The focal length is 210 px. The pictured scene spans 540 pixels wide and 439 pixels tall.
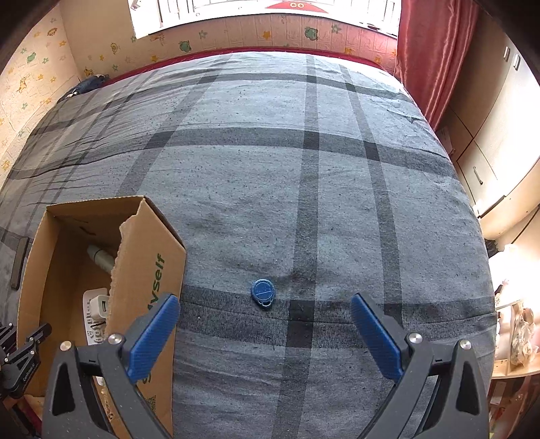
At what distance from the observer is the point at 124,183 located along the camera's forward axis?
12.43 inches

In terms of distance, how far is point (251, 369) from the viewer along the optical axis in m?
0.189

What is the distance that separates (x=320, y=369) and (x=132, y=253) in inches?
8.44

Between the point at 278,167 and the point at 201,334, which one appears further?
the point at 278,167

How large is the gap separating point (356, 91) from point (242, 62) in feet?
1.256

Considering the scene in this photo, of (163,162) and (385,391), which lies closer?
(385,391)

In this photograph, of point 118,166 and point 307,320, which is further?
point 118,166

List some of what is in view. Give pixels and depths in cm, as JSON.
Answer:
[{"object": "bed", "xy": [338, 203], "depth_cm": 28.0}, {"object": "small blue tag", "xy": [262, 292], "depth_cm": 22.8}]

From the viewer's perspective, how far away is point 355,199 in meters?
0.283

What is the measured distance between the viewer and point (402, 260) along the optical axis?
0.774 ft

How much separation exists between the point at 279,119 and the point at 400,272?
35.2 centimetres

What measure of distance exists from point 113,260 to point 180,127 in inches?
12.12

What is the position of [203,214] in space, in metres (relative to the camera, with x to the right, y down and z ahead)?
(-0.087, -0.027, 0.277)

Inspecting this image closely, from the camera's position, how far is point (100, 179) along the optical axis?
332 mm

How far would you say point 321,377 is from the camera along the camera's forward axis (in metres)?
0.180

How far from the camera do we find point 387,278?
22.7 centimetres

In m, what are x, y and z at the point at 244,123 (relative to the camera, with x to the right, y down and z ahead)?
(-0.044, -0.222, 0.371)

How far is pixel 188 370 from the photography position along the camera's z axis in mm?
187
